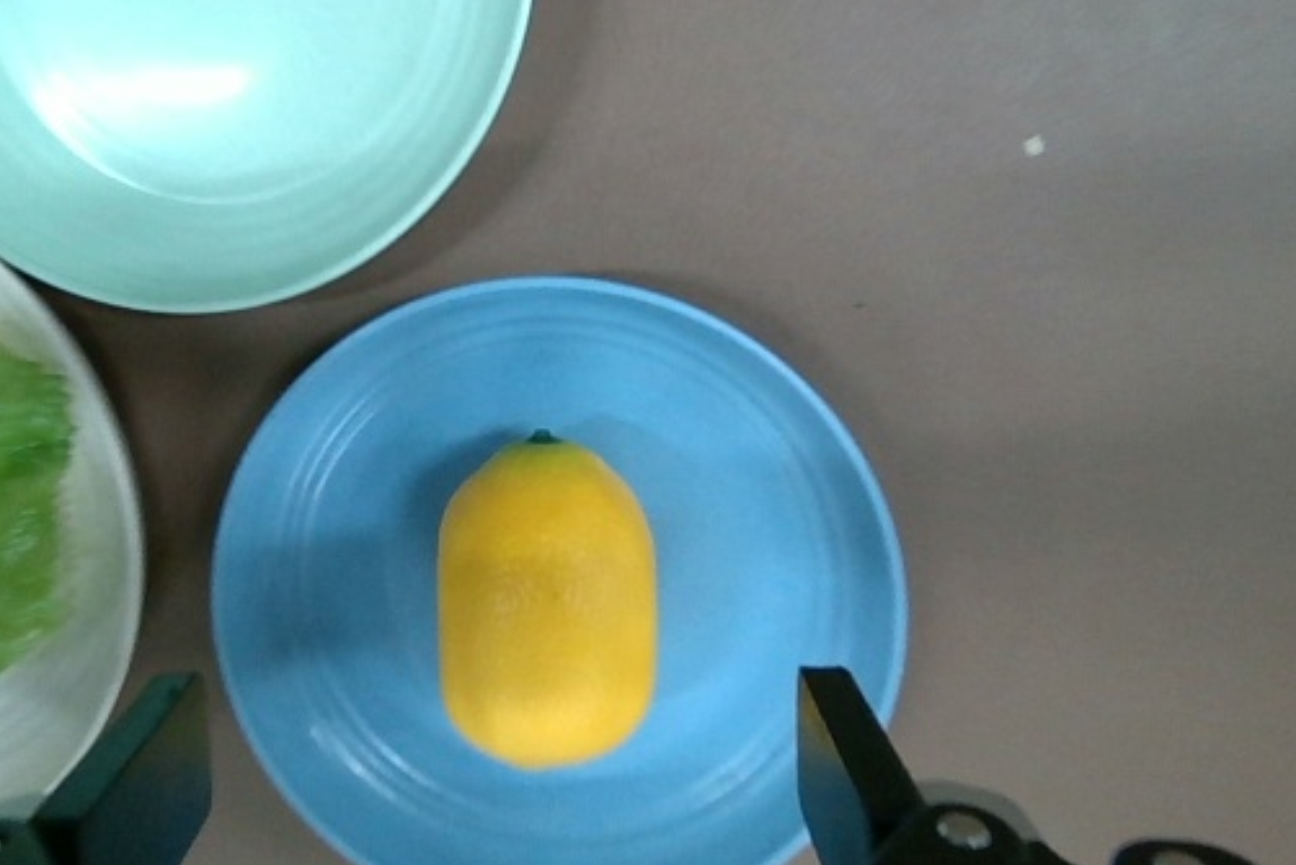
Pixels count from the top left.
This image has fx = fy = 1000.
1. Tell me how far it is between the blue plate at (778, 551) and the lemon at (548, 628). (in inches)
Approximately 3.1 inches
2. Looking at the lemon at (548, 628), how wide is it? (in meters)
Approximately 0.053 meters
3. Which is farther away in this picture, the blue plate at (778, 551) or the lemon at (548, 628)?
The blue plate
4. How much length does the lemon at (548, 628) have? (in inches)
Approximately 3.2 inches
